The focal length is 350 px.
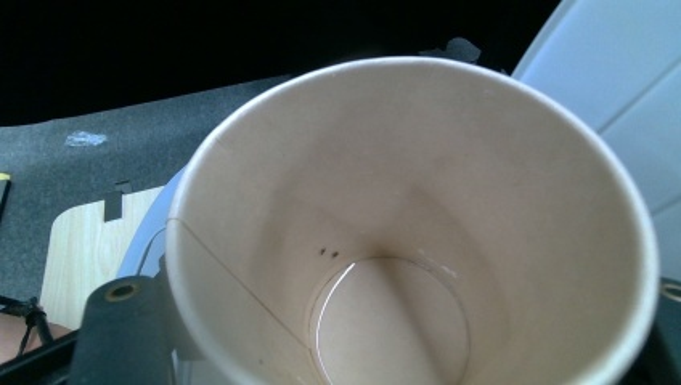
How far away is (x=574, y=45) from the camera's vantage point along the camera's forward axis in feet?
0.433

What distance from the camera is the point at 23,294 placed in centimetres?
102.0

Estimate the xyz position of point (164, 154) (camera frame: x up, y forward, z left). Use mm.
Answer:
(144, 1346, 678)

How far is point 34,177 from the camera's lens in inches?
50.10

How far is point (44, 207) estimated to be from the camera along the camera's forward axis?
1.196m

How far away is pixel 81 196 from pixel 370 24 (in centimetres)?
124.8

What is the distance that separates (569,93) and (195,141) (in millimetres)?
1430

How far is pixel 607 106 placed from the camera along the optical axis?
0.390 feet

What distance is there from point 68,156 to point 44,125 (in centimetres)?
23.5

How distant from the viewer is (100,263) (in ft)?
1.320

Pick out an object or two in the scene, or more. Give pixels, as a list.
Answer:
- cup (410,233)

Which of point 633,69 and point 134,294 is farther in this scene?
point 633,69

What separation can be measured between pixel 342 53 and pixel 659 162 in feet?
4.779

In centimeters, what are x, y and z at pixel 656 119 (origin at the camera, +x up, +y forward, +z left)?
(2.2, 10.4, -9.5)

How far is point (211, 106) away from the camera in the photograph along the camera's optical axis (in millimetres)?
1511

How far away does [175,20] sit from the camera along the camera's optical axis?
108.9 cm

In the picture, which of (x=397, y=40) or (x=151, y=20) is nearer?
(x=151, y=20)

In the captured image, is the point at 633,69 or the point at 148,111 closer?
the point at 633,69
